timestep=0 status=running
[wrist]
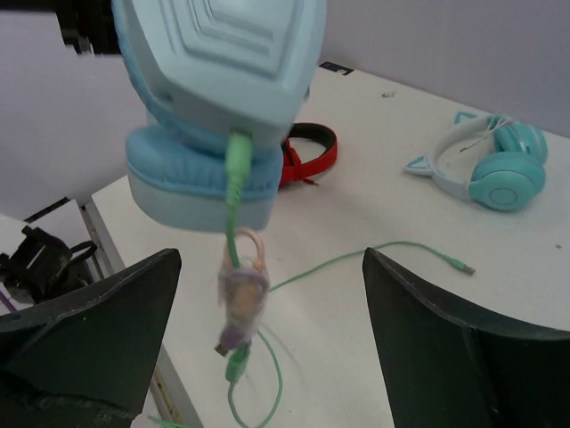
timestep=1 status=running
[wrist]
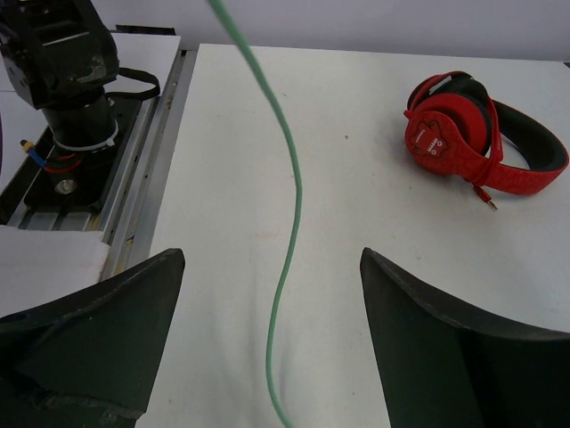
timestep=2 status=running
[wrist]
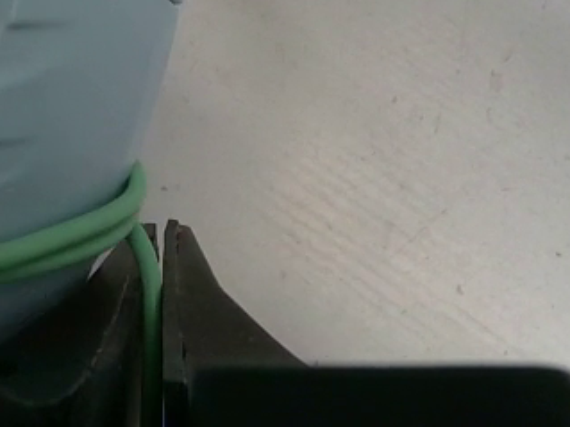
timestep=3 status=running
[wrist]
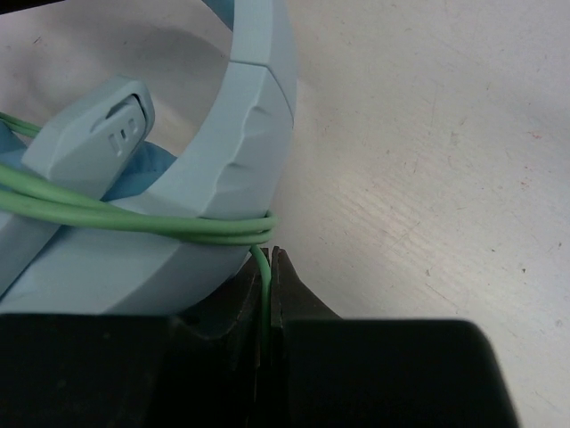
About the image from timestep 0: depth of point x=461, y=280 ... 17.7in
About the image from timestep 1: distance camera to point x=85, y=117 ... 13.4in
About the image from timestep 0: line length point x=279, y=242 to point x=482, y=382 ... 19.6in
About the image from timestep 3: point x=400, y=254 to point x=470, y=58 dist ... 3.7in
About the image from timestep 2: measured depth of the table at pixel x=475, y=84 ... 8.2in
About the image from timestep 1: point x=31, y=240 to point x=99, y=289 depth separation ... 8.3in
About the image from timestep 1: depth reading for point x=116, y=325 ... 3.6in
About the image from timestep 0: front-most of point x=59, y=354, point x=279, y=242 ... point x=59, y=354
